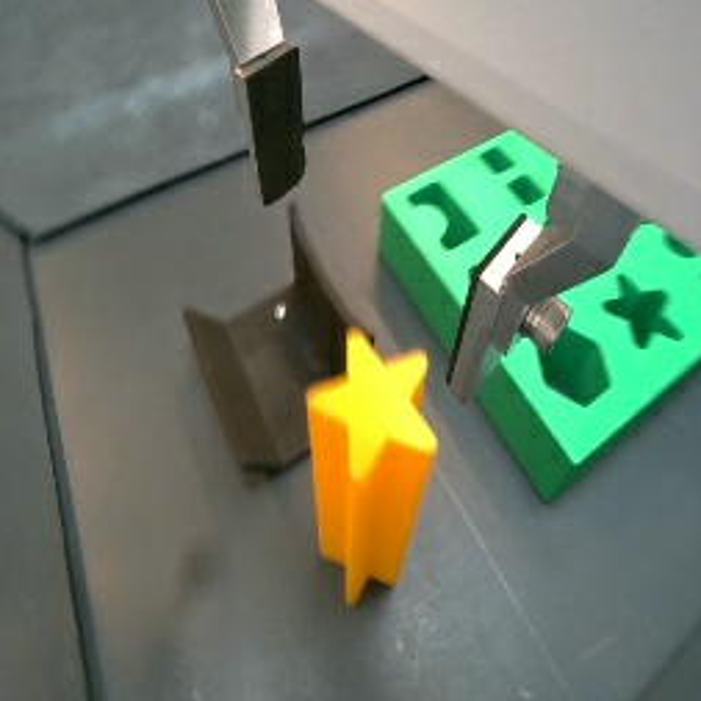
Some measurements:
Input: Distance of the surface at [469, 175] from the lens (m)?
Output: approximately 0.405 metres
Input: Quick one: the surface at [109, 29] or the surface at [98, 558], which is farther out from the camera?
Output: the surface at [109, 29]
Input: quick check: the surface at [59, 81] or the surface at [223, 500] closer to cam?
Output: the surface at [223, 500]
